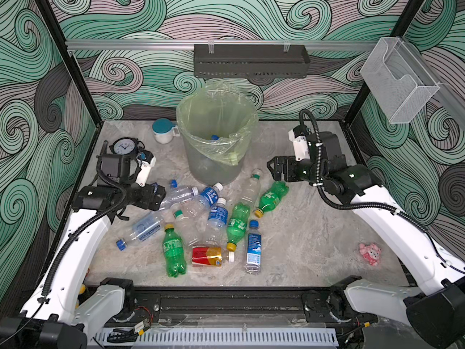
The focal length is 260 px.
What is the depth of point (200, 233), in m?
0.877
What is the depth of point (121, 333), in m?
0.735
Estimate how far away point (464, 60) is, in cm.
70.4
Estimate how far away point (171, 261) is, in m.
0.786
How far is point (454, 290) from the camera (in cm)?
38.0
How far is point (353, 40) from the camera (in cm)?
96.8
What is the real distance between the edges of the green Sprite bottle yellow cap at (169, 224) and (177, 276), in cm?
16.2
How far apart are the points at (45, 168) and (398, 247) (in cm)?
99.1
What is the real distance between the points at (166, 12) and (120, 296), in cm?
85.9
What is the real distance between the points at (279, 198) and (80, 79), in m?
0.911
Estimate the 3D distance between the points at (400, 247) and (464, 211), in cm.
44.4
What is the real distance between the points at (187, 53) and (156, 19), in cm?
16.1
